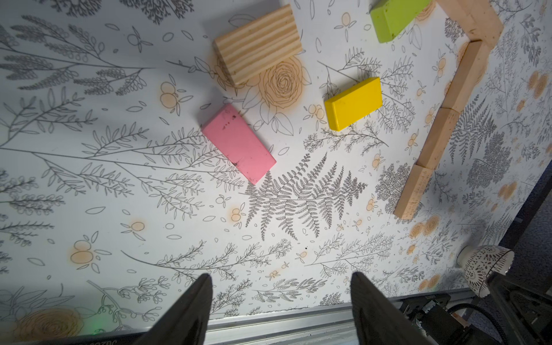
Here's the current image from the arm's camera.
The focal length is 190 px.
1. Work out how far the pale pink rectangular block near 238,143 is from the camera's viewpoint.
15.2 centimetres
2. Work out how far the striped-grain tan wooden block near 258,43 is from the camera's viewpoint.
13.6 centimetres
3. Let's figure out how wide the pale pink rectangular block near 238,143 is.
2.8 centimetres
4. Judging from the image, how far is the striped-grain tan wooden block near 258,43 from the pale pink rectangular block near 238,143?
6.8 centimetres
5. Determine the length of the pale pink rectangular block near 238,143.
6.0 centimetres
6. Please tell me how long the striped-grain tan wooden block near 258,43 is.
6.1 centimetres
